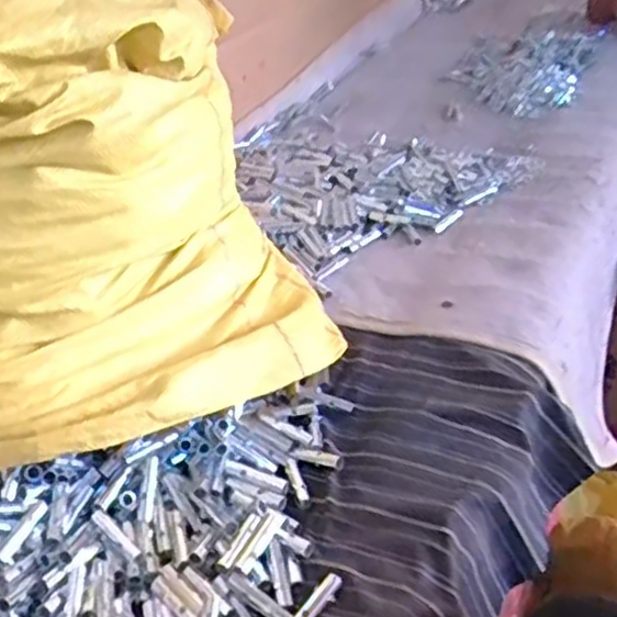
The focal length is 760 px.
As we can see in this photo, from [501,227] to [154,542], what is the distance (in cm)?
51.1

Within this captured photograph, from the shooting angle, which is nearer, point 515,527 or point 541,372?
point 515,527

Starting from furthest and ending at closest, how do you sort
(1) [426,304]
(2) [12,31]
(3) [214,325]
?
1. (1) [426,304]
2. (3) [214,325]
3. (2) [12,31]

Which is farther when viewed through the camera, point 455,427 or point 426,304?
point 426,304

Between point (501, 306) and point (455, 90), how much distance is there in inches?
22.75

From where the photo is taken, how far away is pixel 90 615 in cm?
44.0

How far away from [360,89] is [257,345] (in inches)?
28.98

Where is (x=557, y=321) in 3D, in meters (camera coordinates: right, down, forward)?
(0.220, 0.011, 0.693)

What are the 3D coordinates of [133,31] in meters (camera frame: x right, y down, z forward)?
(-0.109, -0.173, 0.469)

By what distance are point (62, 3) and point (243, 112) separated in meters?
0.66

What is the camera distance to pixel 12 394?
1.594 ft

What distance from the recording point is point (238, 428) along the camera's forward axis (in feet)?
1.85

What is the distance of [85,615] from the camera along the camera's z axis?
0.44m

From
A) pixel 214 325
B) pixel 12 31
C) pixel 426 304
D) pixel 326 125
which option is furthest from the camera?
pixel 326 125

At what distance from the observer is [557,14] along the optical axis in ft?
4.87

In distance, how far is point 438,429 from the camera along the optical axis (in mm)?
573

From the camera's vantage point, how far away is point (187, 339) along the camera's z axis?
575 mm

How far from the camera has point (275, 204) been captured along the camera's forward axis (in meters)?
0.83

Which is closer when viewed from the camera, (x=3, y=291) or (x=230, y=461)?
(x=3, y=291)

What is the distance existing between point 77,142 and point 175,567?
0.27 meters

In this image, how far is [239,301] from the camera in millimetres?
611

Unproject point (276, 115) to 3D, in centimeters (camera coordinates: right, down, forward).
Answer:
(-4.8, -28.4, 112.1)

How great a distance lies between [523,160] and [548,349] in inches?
15.18
